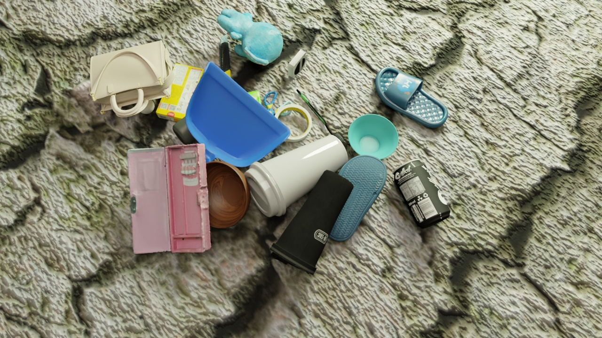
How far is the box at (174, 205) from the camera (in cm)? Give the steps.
Edge pixels: (172, 145), (172, 252)
Physical size parallel to the image plane ≈ 23.2 cm
Apparent size = 252 - 145 = 107 px
Focal length ≈ 430 px
Distance = focal length · physical size / apparent size = 430 · 23.2 / 107 = 93.2 cm
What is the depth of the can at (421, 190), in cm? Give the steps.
Edge pixels: (404, 164), (436, 223)
Physical size parallel to the image plane ≈ 15.5 cm
Apparent size = √((436 - 404)² + (223 - 164)²) = 67 px
Distance = focal length · physical size / apparent size = 430 · 15.5 / 67 = 99.5 cm
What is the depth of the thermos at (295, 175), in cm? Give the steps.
Edge pixels: (250, 195), (348, 159)
Physical size parallel to the image plane ≈ 23.4 cm
Apparent size = √((348 - 250)² + (195 - 159)²) = 104 px
Distance = focal length · physical size / apparent size = 430 · 23.4 / 104 = 96.8 cm
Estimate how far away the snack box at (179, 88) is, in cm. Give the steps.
Edge pixels: (189, 65), (168, 119)
Physical size parallel to the image plane ≈ 14.5 cm
Apparent size = √((189 - 168)² + (119 - 65)²) = 58 px
Distance = focal length · physical size / apparent size = 430 · 14.5 / 58 = 107.5 cm
